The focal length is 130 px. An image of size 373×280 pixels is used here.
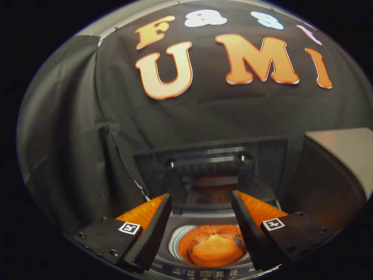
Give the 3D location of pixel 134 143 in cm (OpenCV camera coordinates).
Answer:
(-29.1, 2.1, 66.0)

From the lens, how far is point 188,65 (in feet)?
1.499

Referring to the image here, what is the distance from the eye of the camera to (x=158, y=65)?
19.33 inches

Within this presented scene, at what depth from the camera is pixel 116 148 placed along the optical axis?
25.89 inches

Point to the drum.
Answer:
(177, 239)

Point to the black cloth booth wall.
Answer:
[76, 128]

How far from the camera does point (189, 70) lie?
46.6 centimetres

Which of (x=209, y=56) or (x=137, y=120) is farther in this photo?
(x=137, y=120)

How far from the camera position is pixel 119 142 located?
2.078 feet

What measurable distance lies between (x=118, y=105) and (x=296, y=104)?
87.3 centimetres

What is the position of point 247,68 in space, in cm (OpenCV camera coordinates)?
(23.2, -33.7, 39.2)

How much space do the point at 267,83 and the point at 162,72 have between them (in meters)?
0.462

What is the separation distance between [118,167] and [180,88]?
59.6 centimetres

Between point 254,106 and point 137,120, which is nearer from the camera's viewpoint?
point 254,106

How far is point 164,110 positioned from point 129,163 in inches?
15.76

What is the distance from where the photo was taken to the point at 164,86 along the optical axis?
52.8 cm

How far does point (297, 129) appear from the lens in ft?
1.391

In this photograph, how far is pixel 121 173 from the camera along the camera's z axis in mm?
665
